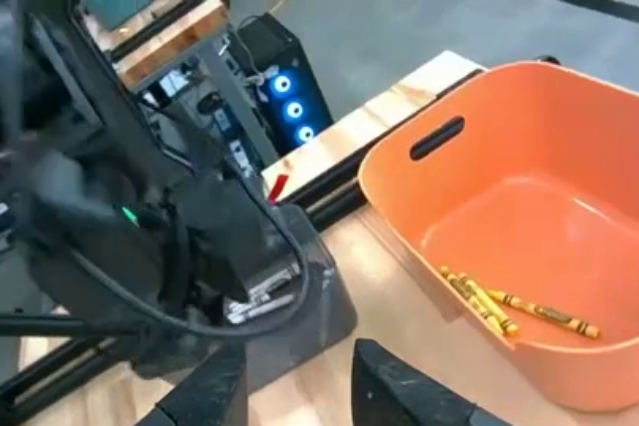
### Along the approach direction, how far is the crayon located at x=546, y=314 past the fingertips?
1: 0.572 m 2: 0.278 m
2

### Test item: indicate whether the crayon located at x=546, y=314 is located left or right of the gripper.
1: left 2: right
2

